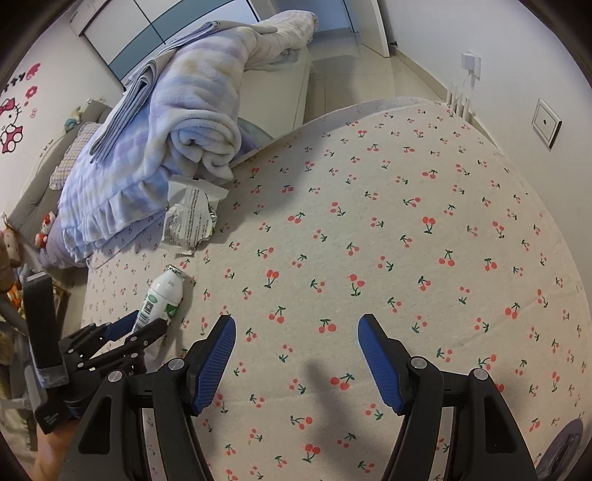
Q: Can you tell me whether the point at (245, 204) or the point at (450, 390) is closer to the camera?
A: point at (450, 390)
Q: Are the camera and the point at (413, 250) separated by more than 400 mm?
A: Nope
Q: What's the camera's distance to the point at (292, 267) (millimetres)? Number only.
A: 206
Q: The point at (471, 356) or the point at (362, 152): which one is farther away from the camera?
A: point at (362, 152)
